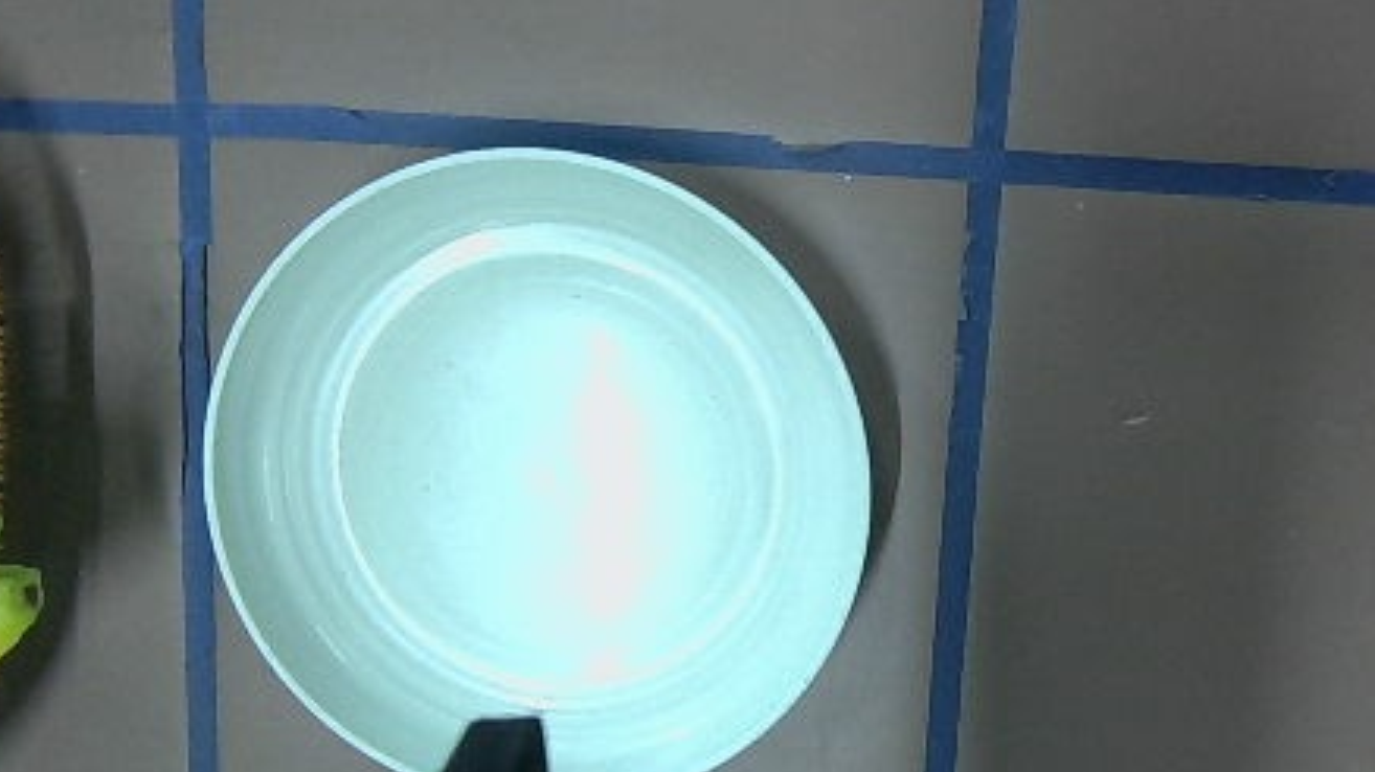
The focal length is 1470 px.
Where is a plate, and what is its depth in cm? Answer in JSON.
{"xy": [538, 466], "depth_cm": 44.6}
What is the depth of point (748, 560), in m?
0.45
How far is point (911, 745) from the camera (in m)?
0.46
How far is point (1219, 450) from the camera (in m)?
0.44
